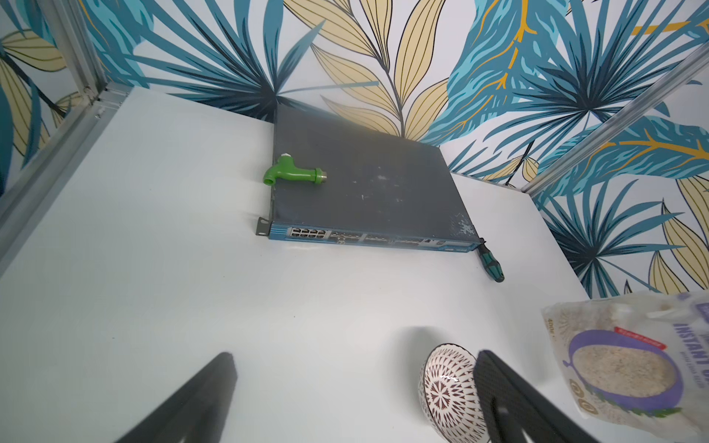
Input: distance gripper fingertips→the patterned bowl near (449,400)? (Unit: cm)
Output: 36.3 cm.
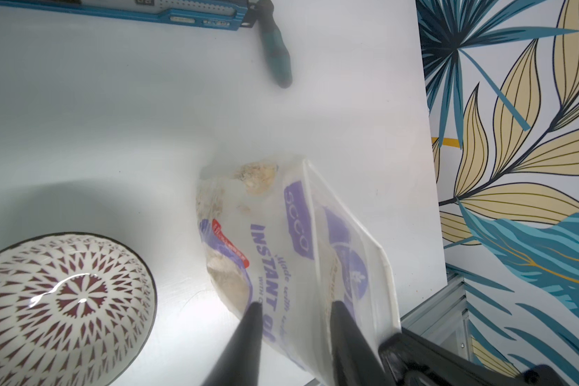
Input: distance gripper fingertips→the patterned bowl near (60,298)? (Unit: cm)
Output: 22.3 cm.
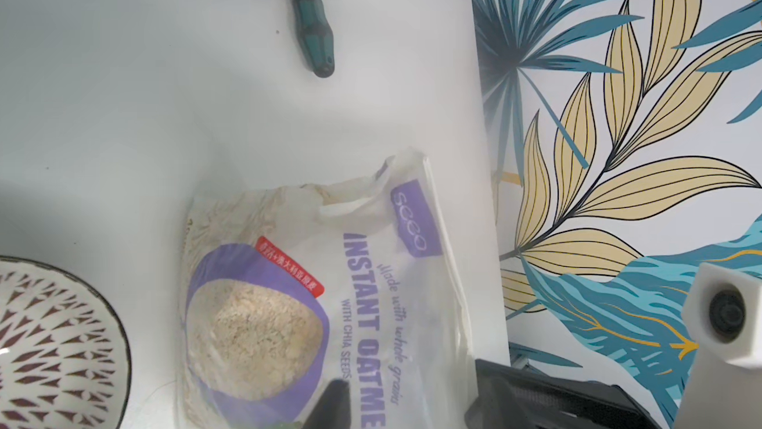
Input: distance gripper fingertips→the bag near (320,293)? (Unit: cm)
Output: 8.7 cm.
